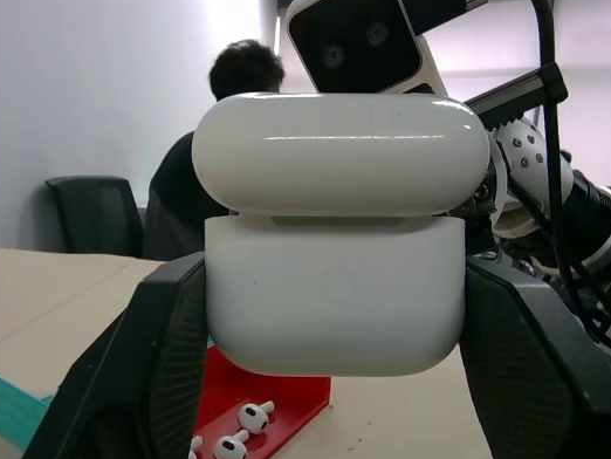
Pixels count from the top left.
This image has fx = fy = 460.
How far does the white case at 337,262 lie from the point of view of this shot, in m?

0.085 m

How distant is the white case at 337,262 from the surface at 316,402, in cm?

25.9 cm

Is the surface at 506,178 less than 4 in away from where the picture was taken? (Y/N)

N

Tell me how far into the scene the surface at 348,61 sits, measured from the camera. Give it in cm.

17.3 cm

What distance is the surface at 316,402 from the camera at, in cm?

31.8 cm

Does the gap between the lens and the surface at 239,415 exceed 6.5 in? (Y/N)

Y

